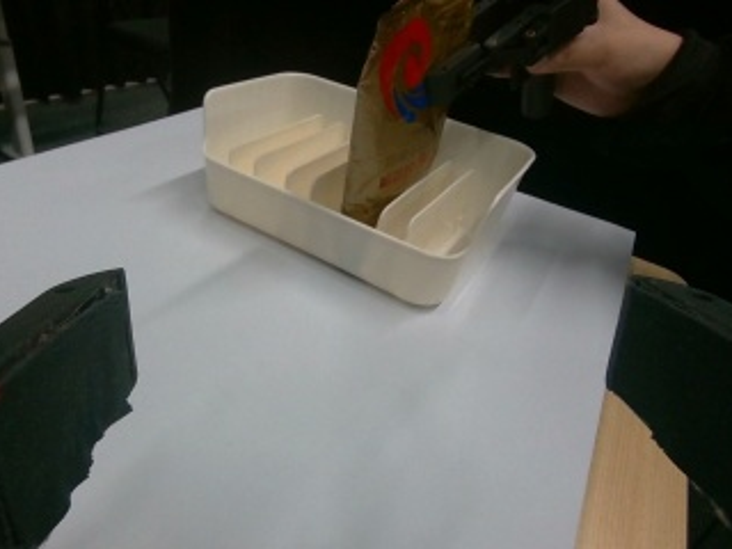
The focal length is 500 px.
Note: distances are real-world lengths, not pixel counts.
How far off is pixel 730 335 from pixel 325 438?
0.688 ft

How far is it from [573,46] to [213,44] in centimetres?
121.2

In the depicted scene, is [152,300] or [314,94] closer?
[152,300]

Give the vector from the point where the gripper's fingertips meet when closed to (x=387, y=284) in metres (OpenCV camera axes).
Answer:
(0.014, 0.000, 0.237)

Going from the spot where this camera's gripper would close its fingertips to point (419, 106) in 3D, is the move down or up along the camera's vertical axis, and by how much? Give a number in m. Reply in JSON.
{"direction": "up", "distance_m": 0.115}

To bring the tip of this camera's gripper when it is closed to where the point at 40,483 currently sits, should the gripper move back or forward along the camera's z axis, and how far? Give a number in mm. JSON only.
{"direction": "back", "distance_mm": 53}

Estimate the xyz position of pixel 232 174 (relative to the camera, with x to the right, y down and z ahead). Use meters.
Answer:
(-0.101, -0.075, 0.368)

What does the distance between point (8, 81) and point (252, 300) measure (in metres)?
1.677

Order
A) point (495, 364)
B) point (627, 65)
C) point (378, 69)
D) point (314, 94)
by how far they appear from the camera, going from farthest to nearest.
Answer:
point (314, 94) → point (627, 65) → point (495, 364) → point (378, 69)

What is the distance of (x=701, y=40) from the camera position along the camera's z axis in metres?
0.357

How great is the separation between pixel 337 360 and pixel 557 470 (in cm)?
13.1

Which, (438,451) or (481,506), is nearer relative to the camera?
(481,506)

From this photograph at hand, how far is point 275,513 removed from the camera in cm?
21.6

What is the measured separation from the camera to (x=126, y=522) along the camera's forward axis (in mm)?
198

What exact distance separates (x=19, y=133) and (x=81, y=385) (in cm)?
194.4

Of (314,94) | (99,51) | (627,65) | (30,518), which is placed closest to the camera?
(30,518)

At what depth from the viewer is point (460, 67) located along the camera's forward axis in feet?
1.014

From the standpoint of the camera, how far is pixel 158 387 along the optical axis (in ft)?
0.842

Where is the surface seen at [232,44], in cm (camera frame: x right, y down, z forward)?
(-34.7, -59.5, 125.6)

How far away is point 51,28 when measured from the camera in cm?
201.5

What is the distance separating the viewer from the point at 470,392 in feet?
0.982

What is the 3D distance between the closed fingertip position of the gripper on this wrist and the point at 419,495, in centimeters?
16.0

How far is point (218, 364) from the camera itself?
0.910ft

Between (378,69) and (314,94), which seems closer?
(378,69)

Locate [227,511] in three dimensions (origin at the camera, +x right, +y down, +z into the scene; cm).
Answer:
(-6.1, 10.4, 21.2)

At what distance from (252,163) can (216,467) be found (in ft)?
0.762

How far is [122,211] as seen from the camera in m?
0.384
